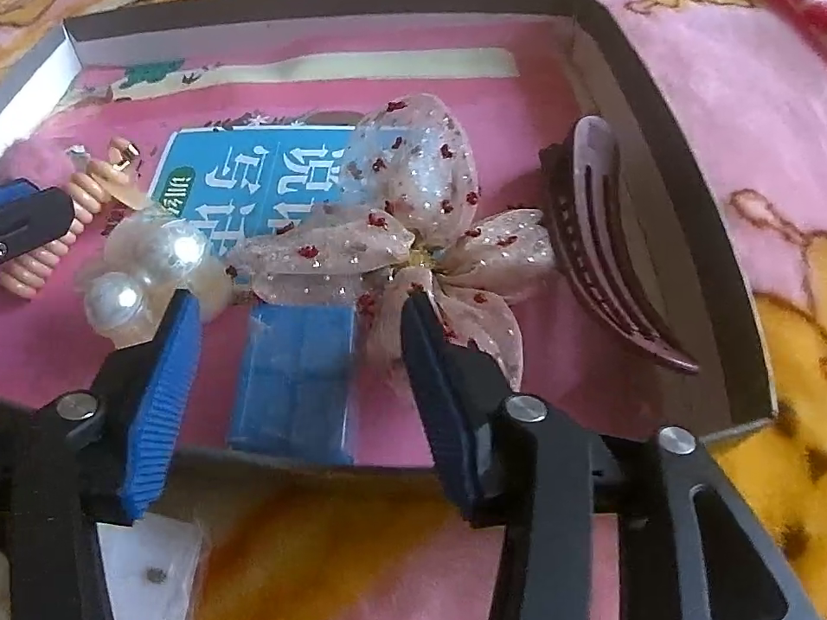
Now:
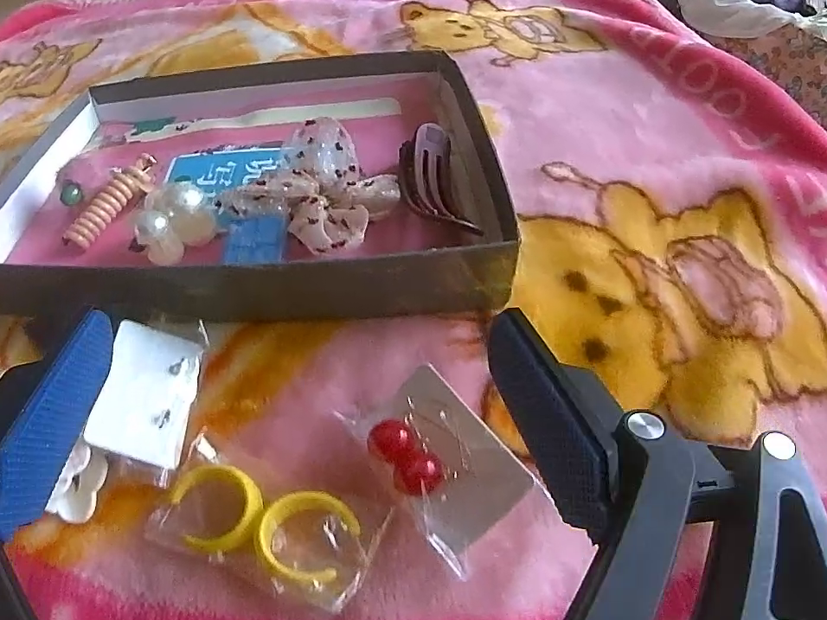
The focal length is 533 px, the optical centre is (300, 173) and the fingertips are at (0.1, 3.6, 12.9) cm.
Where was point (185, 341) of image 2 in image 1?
[170, 531]
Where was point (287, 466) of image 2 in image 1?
out of view
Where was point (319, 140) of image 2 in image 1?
[414, 140]
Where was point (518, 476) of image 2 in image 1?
out of view
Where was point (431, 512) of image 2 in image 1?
out of view
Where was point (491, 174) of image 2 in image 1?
[699, 226]
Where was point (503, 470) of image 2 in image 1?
out of view
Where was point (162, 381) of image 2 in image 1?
[136, 593]
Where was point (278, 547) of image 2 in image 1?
out of view
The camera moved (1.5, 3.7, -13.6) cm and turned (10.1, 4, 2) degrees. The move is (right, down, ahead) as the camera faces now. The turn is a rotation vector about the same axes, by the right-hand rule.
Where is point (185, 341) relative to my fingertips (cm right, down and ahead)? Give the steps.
Match in image 1: (170, 531)
Lens distortion: too large to triangulate
Depth by eye ~ 22.9 cm
Right of the camera ~ -5.2 cm
Down from the camera ~ 7.6 cm
From the fingertips = (right, down, depth) - fingertips = (-5.2, 7.6, 22.9) - (0.1, 3.6, 12.9) = (-5.3, 4.0, 10.0) cm
Would closing now pinch that exact spot? no
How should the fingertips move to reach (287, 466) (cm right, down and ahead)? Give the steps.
Match in image 1: out of view, so can't triangulate
Depth by eye ~ 18.6 cm
Right of the camera ~ -0.5 cm
Down from the camera ~ 11.5 cm
From the fingertips = (right, down, depth) - fingertips = (-0.5, 11.5, 18.6) - (0.1, 3.6, 12.9) = (-0.6, 7.9, 5.7) cm
Would closing now pinch that exact spot? no
